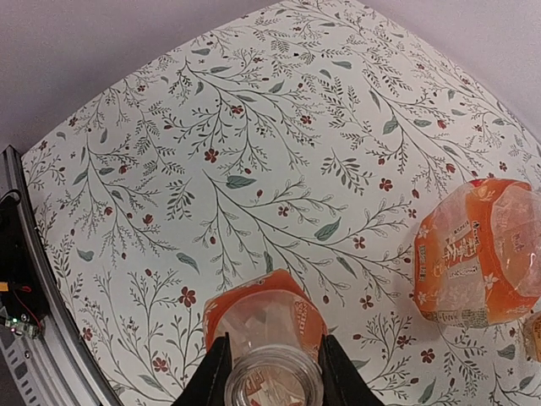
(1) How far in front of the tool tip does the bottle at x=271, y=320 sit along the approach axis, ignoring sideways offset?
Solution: about 0.014 m
